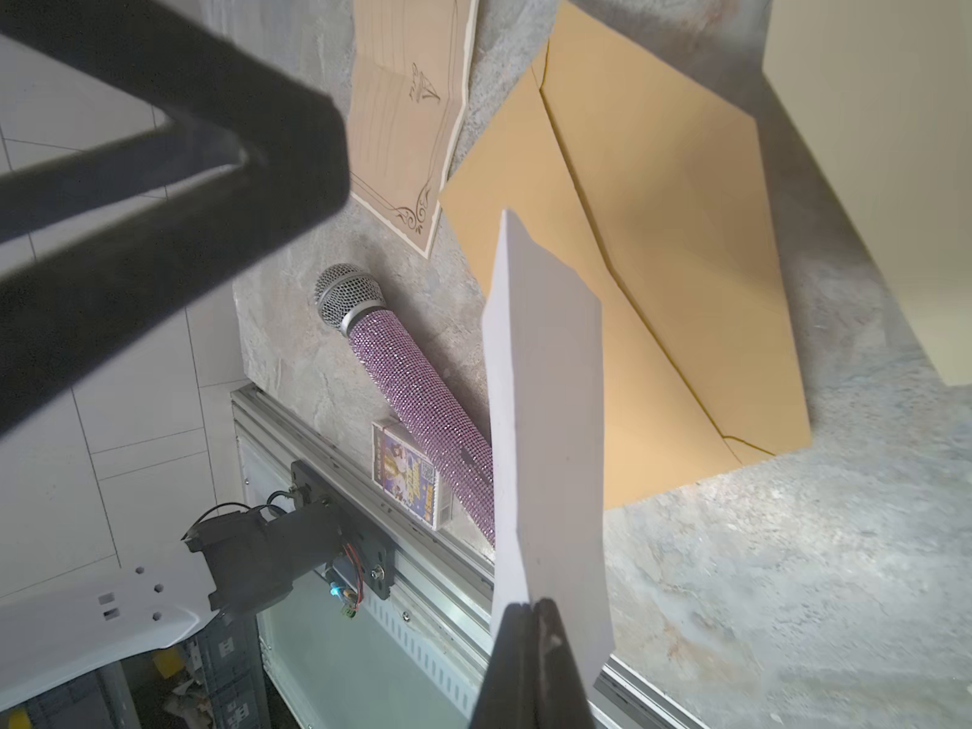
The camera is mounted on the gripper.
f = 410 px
Query: The brown envelope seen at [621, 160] is the target. Which way does the microphone have to move in the image to reach it, right or left?
Result: right
Query: Benchmarked against the microphone, is the brown envelope farther or closer from the viewer's standpoint?
Result: closer
Query: Vertically in the frame, which direction is the microphone from the brown envelope: down or up?
Result: down
